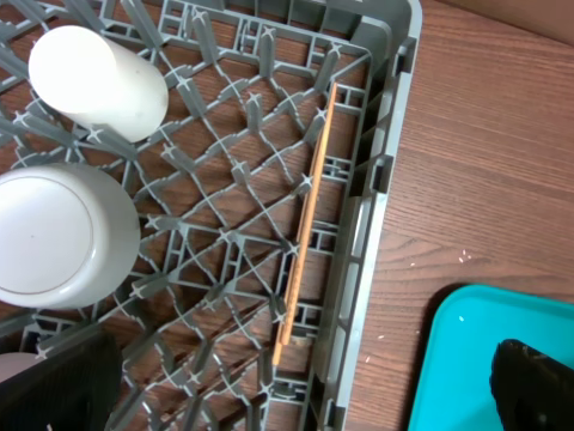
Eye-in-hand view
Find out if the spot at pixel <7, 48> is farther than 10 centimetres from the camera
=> Yes
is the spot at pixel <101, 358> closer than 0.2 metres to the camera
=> Yes
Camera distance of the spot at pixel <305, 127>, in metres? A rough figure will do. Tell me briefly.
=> The z-distance from the camera to the spot at pixel <305, 127> is 0.38 metres.
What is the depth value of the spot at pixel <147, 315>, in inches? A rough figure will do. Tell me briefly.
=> From where the picture was taken, the spot at pixel <147, 315> is about 14 inches away.
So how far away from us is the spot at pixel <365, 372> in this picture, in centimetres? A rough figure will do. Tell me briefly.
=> The spot at pixel <365, 372> is at a depth of 38 centimetres.
